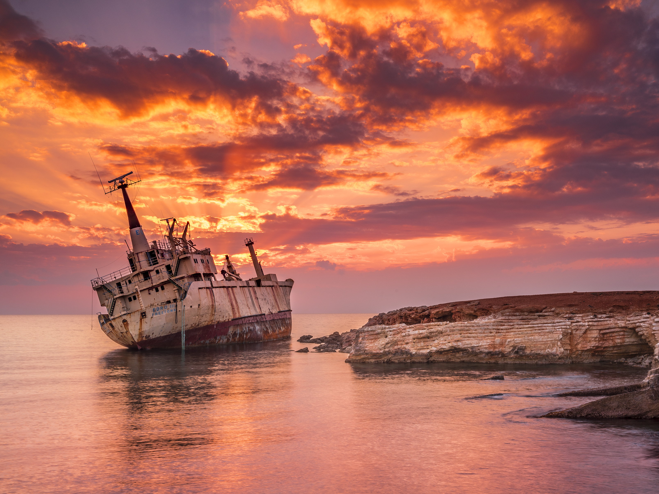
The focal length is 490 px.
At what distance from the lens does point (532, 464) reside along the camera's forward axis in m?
12.3

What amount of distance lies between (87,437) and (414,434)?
11.2 meters

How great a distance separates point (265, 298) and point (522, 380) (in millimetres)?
49285

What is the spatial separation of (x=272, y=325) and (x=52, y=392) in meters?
43.4

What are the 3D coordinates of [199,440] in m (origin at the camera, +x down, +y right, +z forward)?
(6.23, -4.17, 16.01)

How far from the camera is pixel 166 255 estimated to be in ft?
192

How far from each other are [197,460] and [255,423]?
533 centimetres

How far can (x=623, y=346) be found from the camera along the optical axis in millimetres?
30530

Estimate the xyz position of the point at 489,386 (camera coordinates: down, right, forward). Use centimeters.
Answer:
(703, 809, 2470)

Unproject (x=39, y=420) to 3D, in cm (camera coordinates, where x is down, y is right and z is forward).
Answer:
(724, -1205, 2086)

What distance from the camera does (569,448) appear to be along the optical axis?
44.1ft

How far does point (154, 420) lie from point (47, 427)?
13.4 feet

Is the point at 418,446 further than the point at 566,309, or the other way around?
the point at 566,309

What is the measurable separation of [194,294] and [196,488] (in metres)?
43.2

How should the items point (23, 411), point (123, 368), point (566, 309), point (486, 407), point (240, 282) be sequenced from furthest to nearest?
point (240, 282), point (123, 368), point (566, 309), point (23, 411), point (486, 407)

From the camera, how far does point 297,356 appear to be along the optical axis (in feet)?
163

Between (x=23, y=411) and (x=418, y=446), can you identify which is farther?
(x=23, y=411)

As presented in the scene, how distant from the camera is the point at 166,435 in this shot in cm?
1683

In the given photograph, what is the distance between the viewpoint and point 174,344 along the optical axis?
54950mm

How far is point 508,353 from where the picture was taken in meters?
32.4

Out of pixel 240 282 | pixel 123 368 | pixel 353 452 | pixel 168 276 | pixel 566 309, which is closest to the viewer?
pixel 353 452

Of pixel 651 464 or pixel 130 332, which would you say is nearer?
pixel 651 464

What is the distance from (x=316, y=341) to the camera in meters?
73.2
